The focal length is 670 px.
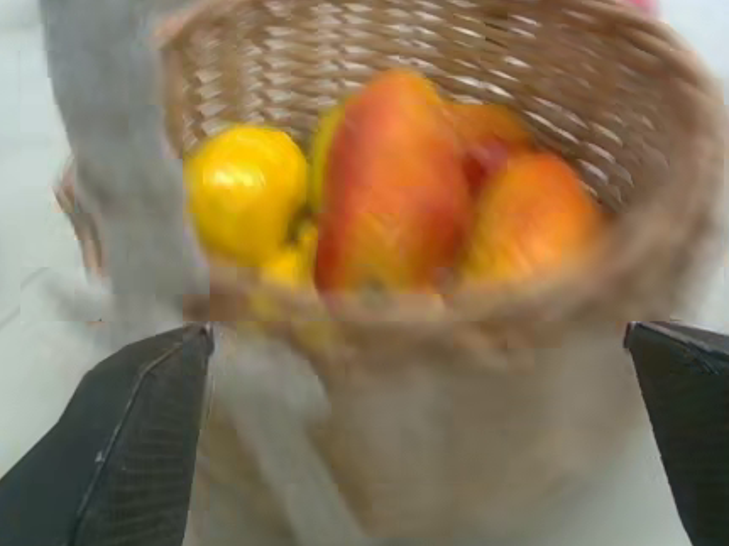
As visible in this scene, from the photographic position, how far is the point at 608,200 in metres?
0.257

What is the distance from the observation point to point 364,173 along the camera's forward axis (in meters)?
0.231

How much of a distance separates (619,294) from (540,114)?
160 millimetres

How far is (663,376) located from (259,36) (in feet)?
0.754

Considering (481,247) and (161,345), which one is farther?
(481,247)

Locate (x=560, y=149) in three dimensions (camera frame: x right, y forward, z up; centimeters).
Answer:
(8.1, 27.8, 5.1)

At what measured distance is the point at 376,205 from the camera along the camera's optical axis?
0.223m

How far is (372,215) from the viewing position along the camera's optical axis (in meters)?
0.222

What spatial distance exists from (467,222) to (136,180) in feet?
0.465

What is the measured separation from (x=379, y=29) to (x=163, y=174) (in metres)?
0.189

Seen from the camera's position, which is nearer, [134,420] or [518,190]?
[134,420]

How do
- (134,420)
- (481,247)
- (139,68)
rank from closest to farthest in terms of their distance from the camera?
1. (134,420)
2. (139,68)
3. (481,247)

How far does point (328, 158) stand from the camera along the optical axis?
0.829 feet

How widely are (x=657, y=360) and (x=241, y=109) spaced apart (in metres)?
0.221

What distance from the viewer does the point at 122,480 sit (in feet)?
0.214

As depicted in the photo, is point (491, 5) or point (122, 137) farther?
point (491, 5)

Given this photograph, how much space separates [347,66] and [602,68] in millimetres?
104

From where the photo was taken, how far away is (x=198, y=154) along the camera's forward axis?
26.3cm

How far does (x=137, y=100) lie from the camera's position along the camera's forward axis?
0.373ft

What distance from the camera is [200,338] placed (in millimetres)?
96

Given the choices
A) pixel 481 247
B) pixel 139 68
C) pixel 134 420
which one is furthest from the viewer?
pixel 481 247

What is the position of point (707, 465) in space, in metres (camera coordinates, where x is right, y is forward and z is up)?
(0.042, 0.082, -0.024)

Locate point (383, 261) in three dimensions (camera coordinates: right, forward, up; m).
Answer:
(0.006, 0.217, 0.004)
